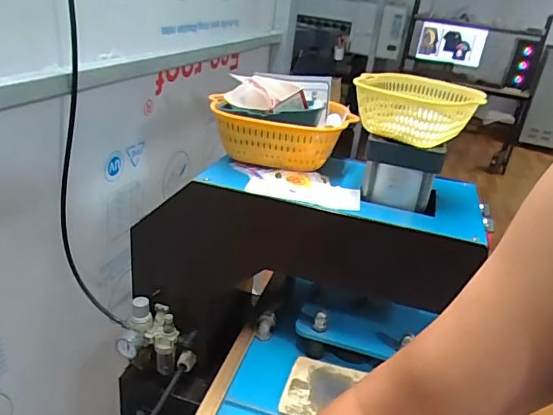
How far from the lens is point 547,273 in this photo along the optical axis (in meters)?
0.268

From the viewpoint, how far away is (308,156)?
2.436 feet

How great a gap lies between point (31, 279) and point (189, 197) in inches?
10.93

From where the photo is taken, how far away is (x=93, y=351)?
0.861 meters

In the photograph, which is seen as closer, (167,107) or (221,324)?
(221,324)

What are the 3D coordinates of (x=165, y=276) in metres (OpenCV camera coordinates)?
(-0.194, 0.121, 0.819)

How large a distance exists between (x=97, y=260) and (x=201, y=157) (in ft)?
1.757

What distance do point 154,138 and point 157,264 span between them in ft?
1.393

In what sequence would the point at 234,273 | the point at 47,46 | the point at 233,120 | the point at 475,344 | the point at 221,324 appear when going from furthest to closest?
the point at 221,324
the point at 234,273
the point at 233,120
the point at 47,46
the point at 475,344

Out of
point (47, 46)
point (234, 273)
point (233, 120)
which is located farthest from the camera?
point (234, 273)

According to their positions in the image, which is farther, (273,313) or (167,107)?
(167,107)

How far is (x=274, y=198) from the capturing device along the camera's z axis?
69.0cm

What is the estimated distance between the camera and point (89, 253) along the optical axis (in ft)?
2.974

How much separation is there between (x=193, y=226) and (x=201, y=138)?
1.958 feet

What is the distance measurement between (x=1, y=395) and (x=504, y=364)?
75.4 centimetres

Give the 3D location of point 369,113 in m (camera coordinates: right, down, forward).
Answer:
(0.142, -0.143, 0.716)

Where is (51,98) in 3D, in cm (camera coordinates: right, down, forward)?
(-31.3, -15.2, 65.1)

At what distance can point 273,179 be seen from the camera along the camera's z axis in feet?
2.420

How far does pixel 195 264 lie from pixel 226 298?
11.4cm

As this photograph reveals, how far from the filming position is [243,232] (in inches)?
29.42

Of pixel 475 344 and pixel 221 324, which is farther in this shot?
pixel 221 324

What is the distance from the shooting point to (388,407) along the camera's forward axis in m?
0.378

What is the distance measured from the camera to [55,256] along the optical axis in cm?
76.8
